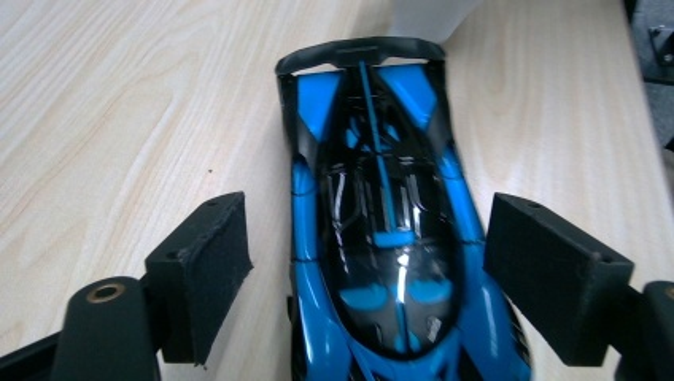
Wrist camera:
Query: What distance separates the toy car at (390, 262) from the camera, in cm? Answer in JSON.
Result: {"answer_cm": 9.4}
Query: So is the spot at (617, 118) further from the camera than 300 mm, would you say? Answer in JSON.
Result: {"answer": false}
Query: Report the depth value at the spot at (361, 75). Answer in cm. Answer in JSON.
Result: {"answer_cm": 12.3}
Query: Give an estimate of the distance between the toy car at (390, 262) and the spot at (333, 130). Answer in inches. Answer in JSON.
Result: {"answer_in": 1.9}
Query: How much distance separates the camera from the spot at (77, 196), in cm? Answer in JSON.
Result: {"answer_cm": 15.0}
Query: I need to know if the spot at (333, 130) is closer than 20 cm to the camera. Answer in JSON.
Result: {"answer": true}
